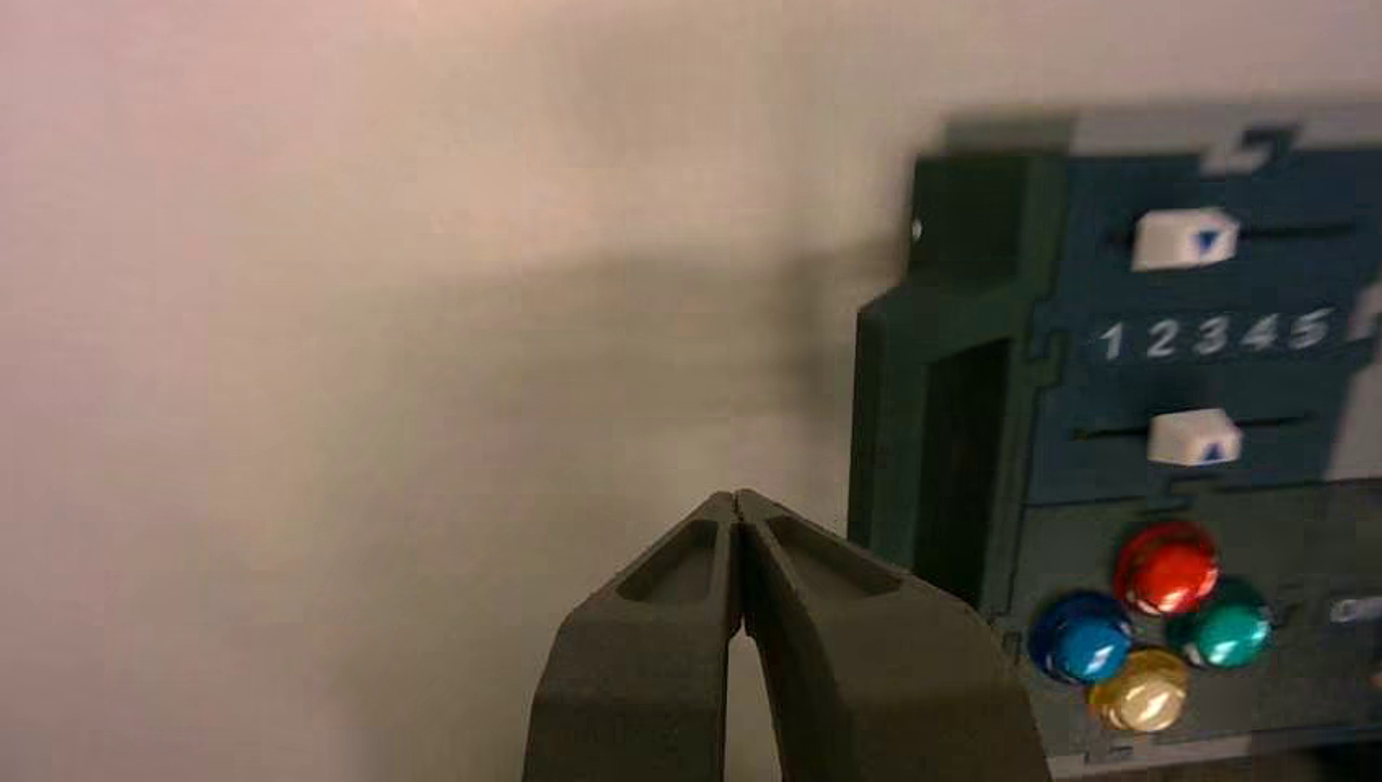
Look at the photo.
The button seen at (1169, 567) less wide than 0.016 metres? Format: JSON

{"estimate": false}

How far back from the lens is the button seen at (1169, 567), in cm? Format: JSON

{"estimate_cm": 21.9}

